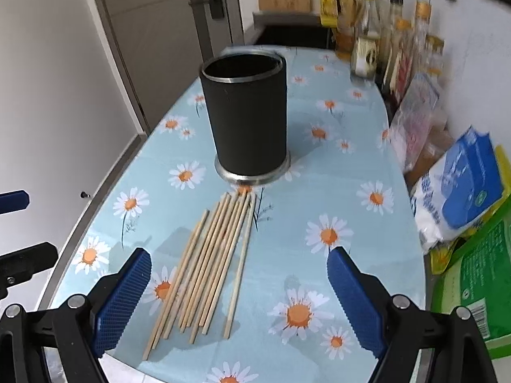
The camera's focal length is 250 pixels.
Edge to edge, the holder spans 10.0cm.
